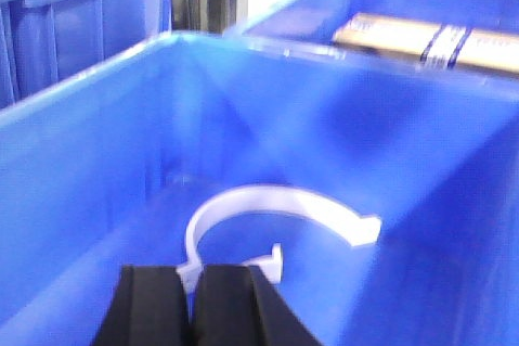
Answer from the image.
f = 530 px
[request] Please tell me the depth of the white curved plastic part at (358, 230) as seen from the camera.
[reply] 487 mm
